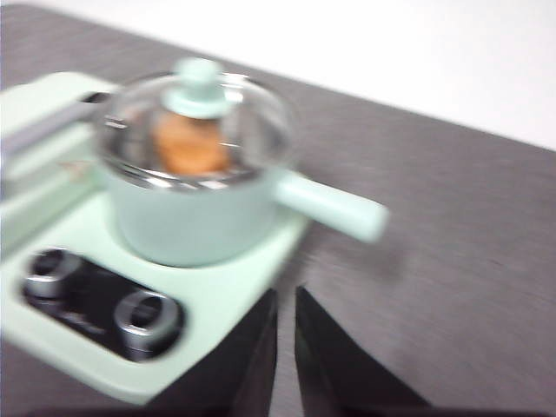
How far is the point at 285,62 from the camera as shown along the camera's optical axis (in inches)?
28.66

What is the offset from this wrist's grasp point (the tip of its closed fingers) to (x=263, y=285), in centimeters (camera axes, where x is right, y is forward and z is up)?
(-1.8, 19.0, -3.3)

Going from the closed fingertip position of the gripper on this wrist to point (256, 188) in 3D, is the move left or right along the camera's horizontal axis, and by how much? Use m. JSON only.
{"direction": "left", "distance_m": 0.022}

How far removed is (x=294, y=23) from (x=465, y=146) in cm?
35.0

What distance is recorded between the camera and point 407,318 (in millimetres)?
366

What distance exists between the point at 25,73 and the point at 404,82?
0.631m

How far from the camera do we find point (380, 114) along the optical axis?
0.656 meters

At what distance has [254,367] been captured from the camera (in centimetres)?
8.0

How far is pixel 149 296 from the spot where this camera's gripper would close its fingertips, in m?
0.177

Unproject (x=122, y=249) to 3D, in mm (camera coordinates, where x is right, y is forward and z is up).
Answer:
(-134, 324, -35)

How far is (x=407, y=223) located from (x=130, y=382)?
33.7cm

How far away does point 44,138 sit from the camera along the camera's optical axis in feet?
1.035

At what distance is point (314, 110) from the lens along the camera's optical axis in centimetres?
64.6

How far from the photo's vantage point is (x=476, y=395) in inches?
12.48

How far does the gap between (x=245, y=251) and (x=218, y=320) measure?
64mm

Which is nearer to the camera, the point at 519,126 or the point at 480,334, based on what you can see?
the point at 480,334

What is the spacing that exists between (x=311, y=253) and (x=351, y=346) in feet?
1.084

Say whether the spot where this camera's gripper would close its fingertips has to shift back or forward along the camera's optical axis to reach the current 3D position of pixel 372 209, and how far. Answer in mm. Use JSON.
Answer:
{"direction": "forward", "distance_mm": 165}

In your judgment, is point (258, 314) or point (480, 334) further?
point (480, 334)

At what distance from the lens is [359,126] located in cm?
62.1

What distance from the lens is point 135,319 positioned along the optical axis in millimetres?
258

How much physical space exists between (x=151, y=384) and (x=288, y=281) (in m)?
0.168

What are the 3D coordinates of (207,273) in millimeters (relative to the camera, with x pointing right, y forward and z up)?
(-62, 314, -53)

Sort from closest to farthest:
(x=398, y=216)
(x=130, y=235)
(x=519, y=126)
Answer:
(x=130, y=235)
(x=398, y=216)
(x=519, y=126)

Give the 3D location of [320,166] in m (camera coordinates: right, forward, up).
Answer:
(0.048, 0.534, 0.056)

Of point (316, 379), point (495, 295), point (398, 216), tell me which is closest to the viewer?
point (316, 379)

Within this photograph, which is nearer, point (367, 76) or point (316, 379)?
point (316, 379)
